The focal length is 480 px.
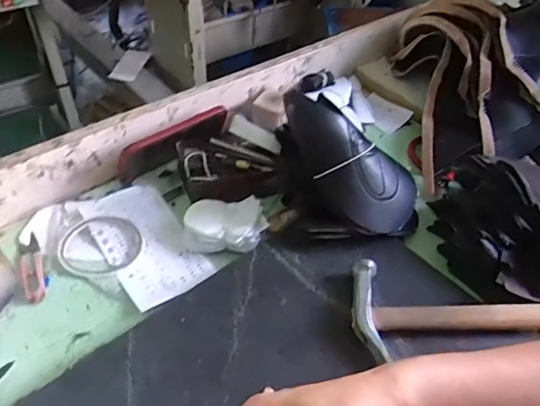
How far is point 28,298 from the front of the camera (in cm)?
52.9

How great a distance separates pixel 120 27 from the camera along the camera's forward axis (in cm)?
243.4

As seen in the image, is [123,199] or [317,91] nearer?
[123,199]

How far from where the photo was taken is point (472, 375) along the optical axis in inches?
12.98

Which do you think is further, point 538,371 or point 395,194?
point 395,194

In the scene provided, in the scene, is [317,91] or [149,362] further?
[317,91]

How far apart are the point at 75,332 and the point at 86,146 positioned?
0.224m

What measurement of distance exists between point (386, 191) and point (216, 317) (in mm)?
247

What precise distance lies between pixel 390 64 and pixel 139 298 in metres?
0.598

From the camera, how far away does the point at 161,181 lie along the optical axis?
66.1 centimetres

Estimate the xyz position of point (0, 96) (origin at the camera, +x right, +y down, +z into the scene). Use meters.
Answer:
(-0.893, -0.354, 1.671)

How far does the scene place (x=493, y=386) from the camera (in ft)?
1.084

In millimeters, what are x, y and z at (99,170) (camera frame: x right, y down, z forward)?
(-219, -42, 641)

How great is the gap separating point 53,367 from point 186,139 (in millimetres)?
320

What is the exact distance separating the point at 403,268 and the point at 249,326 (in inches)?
7.49

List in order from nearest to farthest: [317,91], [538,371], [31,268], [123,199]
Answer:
[538,371] → [31,268] → [123,199] → [317,91]

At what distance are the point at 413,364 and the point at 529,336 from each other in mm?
260

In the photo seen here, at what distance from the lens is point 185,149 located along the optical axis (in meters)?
0.656

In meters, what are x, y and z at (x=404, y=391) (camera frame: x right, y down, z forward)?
(0.089, 0.124, 0.314)

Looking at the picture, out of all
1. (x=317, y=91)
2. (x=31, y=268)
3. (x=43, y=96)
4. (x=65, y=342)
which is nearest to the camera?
(x=65, y=342)

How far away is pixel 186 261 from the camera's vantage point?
22.65 inches

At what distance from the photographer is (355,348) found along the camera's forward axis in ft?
1.563

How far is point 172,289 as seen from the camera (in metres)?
0.545
